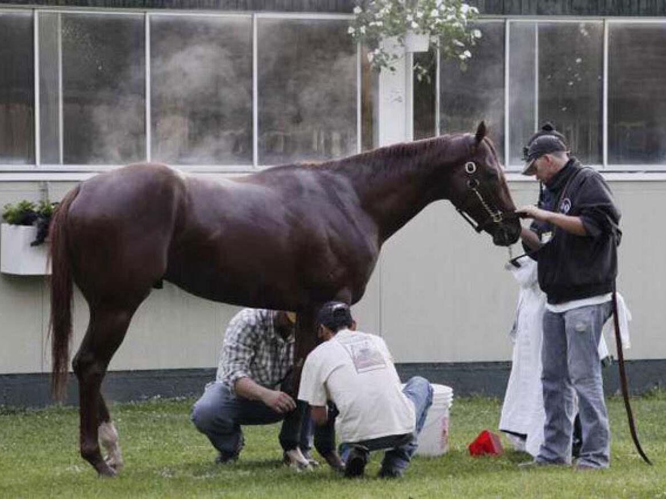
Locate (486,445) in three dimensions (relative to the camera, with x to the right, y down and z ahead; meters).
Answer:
(1.04, 1.33, 19.35)

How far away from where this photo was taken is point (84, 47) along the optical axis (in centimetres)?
2606

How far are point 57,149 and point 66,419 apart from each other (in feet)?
9.70

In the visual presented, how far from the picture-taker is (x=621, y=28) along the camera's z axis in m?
28.0

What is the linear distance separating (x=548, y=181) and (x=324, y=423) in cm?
218

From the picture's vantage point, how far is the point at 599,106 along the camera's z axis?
1102 inches

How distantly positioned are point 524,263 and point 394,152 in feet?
4.77

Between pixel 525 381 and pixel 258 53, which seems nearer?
pixel 525 381

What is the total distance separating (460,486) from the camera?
1600cm

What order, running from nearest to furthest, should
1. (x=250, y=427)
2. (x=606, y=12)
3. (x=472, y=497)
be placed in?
(x=472, y=497) → (x=250, y=427) → (x=606, y=12)

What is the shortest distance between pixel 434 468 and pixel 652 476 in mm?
1685

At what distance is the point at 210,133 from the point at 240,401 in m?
8.69

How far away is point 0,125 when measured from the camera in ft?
84.6

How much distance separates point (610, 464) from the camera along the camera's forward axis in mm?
17938

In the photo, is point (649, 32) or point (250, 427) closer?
point (250, 427)

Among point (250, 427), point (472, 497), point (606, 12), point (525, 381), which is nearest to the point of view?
point (472, 497)

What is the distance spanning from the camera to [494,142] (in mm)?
27397

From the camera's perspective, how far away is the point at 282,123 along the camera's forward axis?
2684 centimetres

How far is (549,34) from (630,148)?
4.54ft

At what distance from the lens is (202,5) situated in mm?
26283

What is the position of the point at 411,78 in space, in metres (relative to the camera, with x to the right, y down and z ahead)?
(0.73, -1.61, 26.99)

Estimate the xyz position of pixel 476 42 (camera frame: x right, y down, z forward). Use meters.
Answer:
(1.37, -1.98, 27.47)

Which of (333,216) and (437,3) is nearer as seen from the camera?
(333,216)
